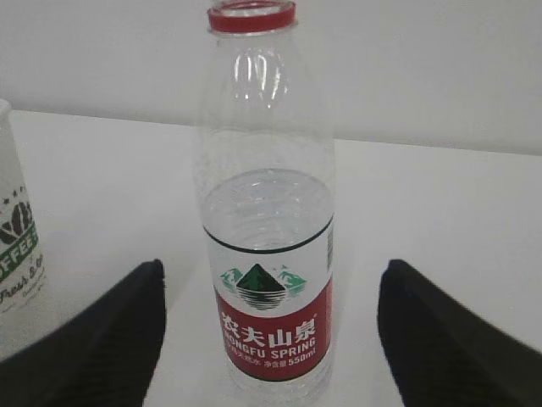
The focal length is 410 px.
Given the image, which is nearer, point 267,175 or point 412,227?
point 267,175

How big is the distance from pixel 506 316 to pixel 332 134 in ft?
0.954

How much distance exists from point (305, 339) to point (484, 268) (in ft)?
0.608

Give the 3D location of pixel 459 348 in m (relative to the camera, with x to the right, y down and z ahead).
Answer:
(0.033, 0.029, 0.075)

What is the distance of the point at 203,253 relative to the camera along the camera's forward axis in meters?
0.354

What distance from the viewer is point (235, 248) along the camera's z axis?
0.578 feet

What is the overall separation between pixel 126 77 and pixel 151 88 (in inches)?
1.41

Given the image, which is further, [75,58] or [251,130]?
[75,58]

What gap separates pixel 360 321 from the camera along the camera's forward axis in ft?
0.941

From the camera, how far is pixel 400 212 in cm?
38.3

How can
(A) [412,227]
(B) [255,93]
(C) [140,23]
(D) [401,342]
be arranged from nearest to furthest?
1. (D) [401,342]
2. (B) [255,93]
3. (A) [412,227]
4. (C) [140,23]

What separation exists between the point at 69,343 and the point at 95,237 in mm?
332

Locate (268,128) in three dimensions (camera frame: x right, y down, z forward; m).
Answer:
(-0.002, -0.022, 0.156)

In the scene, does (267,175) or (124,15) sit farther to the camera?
(124,15)

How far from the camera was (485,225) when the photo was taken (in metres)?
0.360

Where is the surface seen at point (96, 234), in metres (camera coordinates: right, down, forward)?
(-0.163, 0.043, 0.387)

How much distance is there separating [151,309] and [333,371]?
0.619 feet

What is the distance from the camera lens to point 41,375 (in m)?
0.067

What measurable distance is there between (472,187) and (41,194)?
1.466 feet

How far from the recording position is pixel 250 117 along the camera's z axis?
154mm

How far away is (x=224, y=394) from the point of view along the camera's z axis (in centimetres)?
24.9

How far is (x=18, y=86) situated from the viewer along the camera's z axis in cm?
61.5

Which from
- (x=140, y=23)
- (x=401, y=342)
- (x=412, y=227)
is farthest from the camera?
(x=140, y=23)
